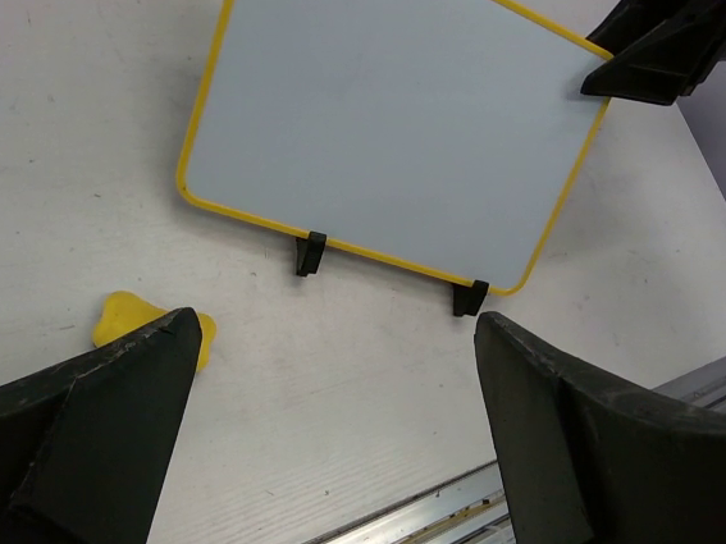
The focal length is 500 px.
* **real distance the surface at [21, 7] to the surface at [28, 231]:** 0.182 m
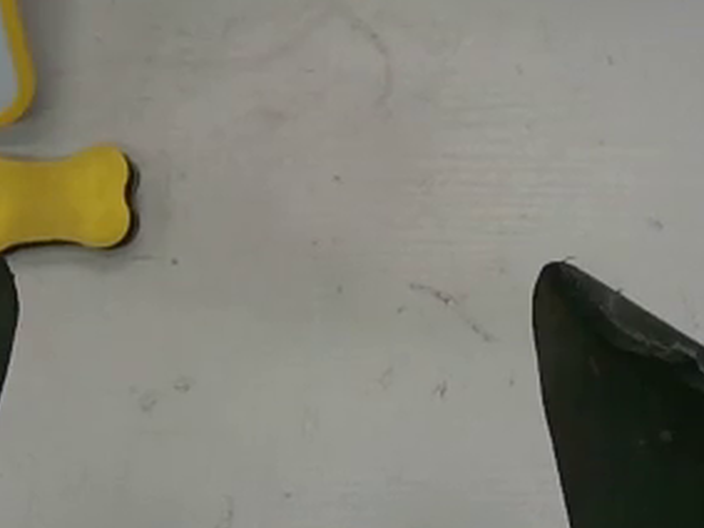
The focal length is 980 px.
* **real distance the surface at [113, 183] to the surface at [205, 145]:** 0.040 m
